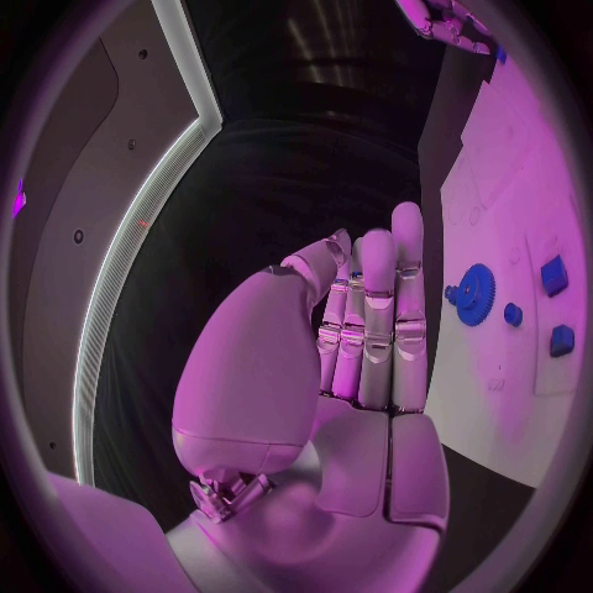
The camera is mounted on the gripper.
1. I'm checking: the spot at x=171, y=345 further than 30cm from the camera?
yes
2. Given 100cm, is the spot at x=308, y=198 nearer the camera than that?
yes
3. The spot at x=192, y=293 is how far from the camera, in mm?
approximately 707mm
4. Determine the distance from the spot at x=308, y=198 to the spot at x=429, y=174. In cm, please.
approximately 53.5cm
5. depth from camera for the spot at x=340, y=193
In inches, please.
approximately 28.6in
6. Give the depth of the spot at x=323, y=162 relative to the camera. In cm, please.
approximately 80.3cm
